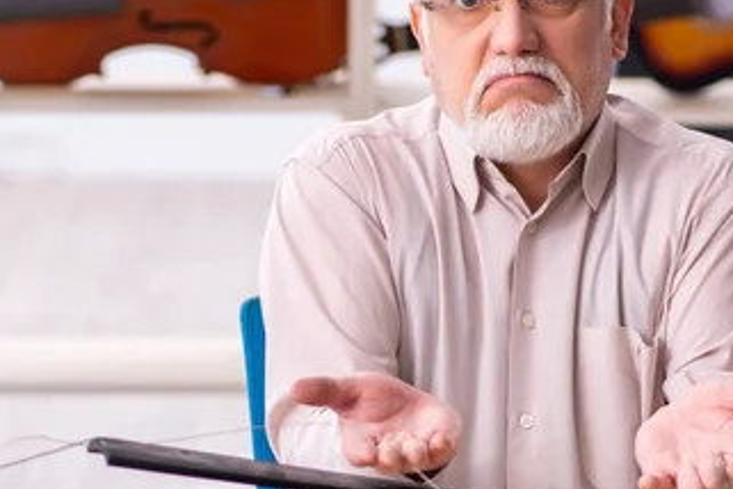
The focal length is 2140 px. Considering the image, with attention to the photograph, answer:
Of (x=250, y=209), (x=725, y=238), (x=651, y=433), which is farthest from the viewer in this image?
(x=250, y=209)

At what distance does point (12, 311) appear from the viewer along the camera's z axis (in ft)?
18.6

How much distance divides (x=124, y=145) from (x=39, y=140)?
32cm

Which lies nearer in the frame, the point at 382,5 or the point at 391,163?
the point at 391,163

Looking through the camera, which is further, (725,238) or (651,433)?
(725,238)

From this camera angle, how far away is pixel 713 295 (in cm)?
193

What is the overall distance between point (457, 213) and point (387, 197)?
7 centimetres

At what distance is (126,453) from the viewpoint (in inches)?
51.9

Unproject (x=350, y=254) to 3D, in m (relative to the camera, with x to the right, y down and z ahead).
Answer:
(-0.01, 0.01, 1.97)

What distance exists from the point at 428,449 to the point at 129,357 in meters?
1.67

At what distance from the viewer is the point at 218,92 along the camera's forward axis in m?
3.09

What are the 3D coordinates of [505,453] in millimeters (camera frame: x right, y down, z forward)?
(126, 190, 1952)

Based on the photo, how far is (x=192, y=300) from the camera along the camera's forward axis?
227 inches

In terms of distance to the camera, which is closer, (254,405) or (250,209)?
(254,405)

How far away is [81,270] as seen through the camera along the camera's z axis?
6198mm

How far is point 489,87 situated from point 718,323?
293mm

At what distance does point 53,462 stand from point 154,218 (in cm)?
275

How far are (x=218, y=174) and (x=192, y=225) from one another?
983 mm

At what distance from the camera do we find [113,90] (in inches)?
121

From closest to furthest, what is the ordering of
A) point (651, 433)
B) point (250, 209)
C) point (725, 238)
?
point (651, 433)
point (725, 238)
point (250, 209)

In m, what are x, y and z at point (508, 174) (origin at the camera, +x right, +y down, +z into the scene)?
(0.13, -0.06, 1.99)

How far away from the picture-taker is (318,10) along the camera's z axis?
3069 millimetres

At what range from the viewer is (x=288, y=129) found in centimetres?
802
